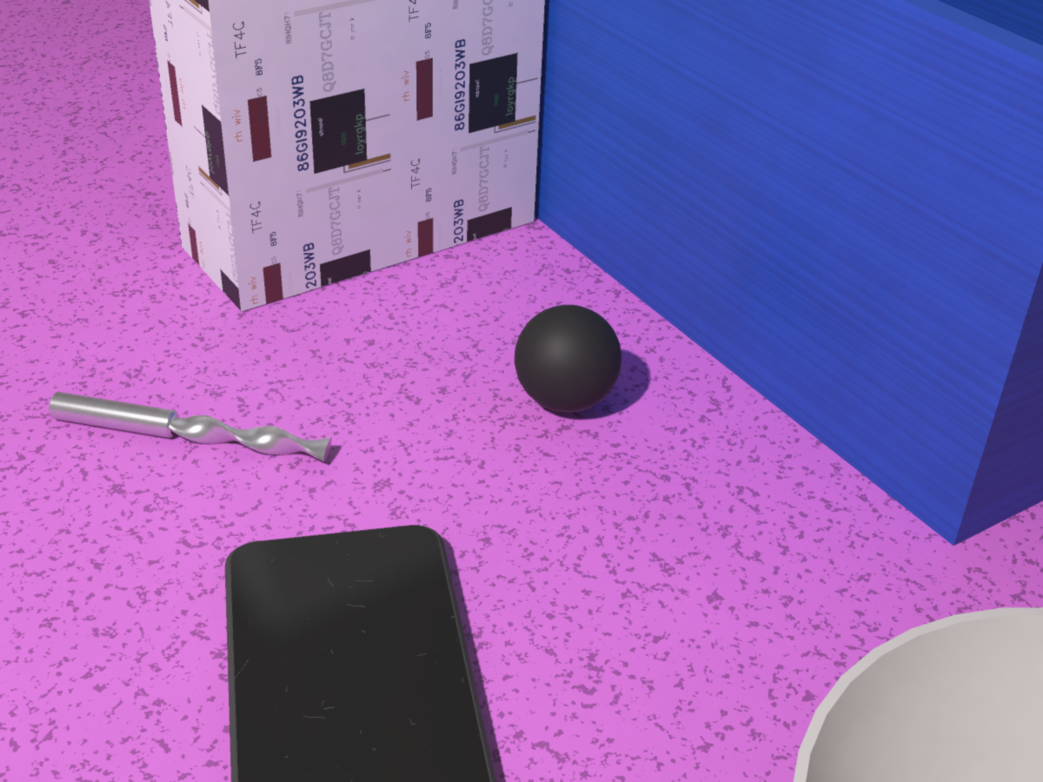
How far does the camera sit from the ball at (x=568, y=358)? Reply in plain English. -> The picture puts the ball at (x=568, y=358) at a depth of 48.9 cm.
Given 20 cm, is point (x=694, y=64) nearer the camera than that? Return a boolean. -> false
point (x=401, y=195) or point (x=568, y=691) nearer to camera
Reply in plain English. -> Of point (x=401, y=195) and point (x=568, y=691), the one in front from the camera's view is point (x=568, y=691).
Depth of point (x=789, y=729) from the viewer? Reply in plain English. -> The distance from the camera to point (x=789, y=729) comes out to 39.5 cm.
